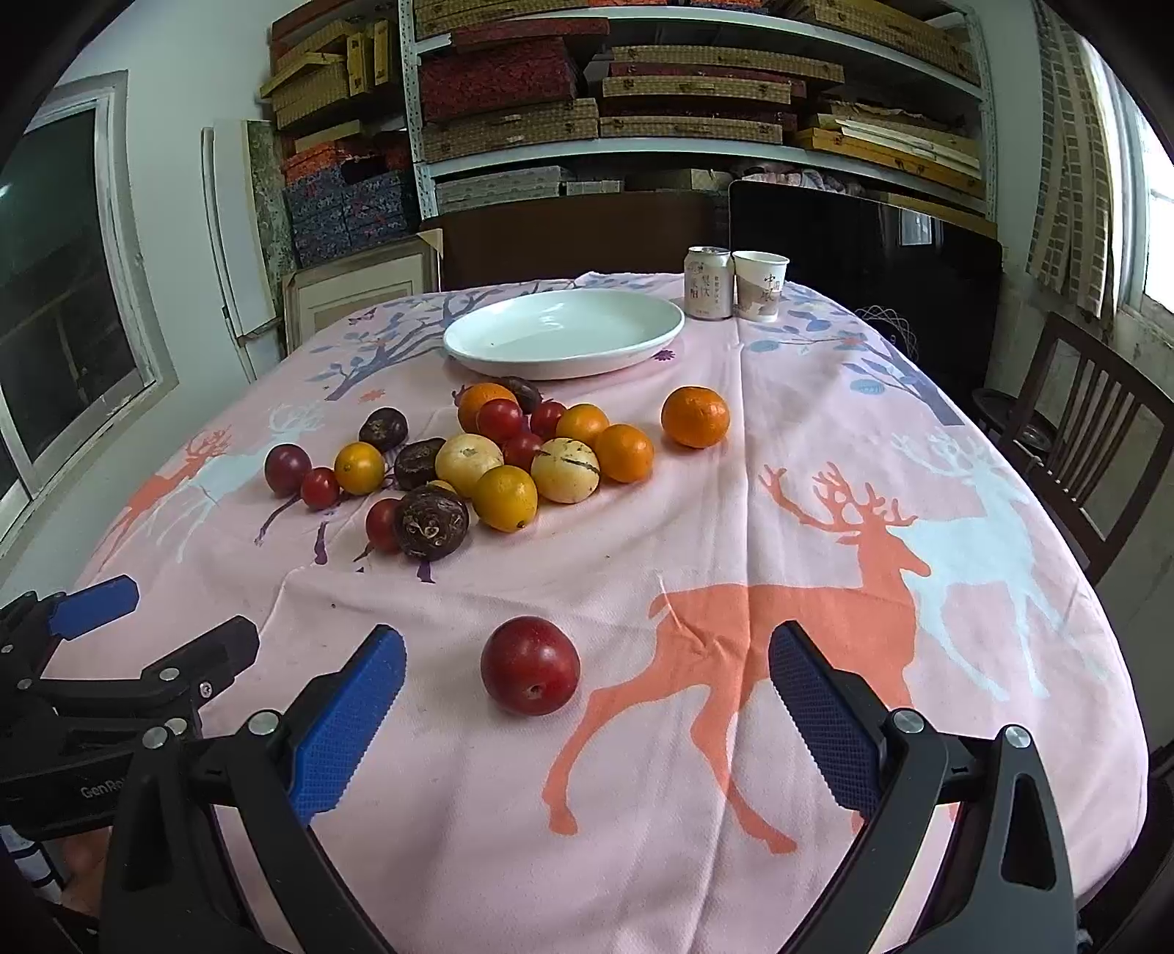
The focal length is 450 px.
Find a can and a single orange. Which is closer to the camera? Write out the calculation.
Can: pixel (709, 283), depth ≈ 49.2 cm
Single orange: pixel (695, 417), depth ≈ 28.5 cm
Comparison: 28.5 < 49.2
Closer to the camera: single orange
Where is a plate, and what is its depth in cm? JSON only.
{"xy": [566, 335], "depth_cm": 48.8}
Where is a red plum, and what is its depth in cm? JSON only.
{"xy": [530, 665], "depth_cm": 15.4}
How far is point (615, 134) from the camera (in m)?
0.96
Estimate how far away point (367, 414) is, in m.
0.39
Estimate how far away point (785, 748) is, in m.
0.14
